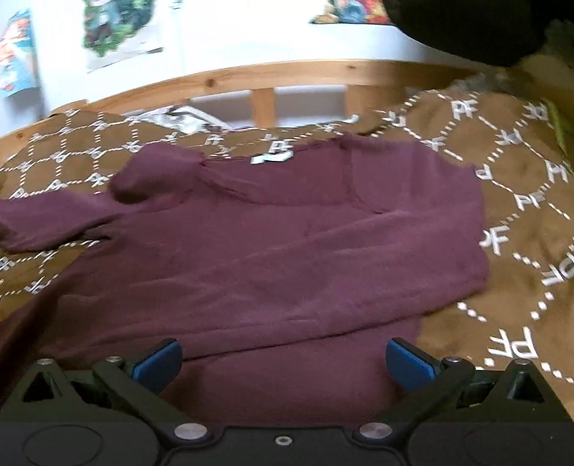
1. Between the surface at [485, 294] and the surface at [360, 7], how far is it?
0.629 meters
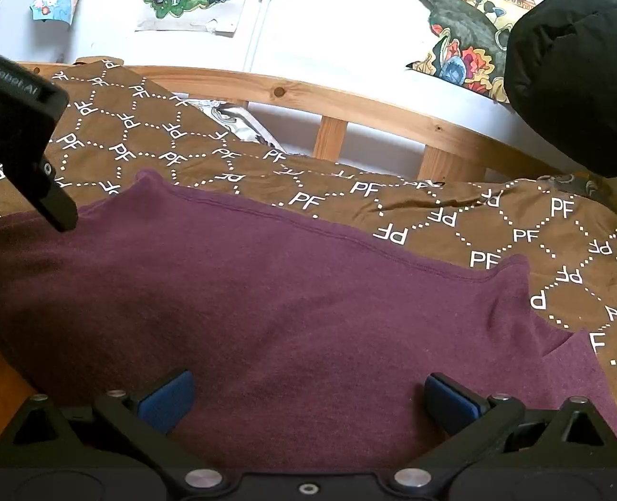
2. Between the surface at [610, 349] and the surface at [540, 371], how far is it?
0.097 meters
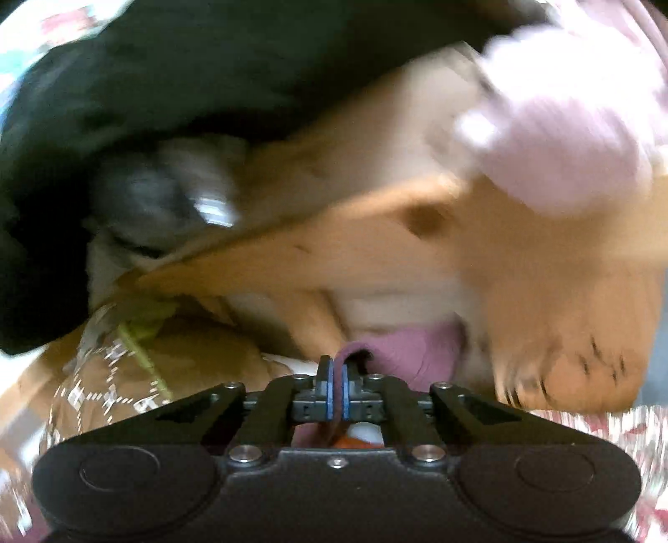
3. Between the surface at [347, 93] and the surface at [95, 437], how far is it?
0.195 meters
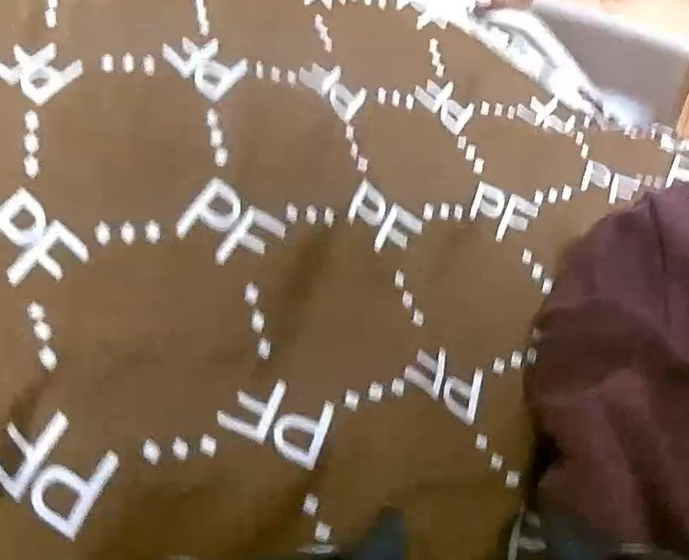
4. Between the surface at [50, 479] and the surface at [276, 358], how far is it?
0.086 meters
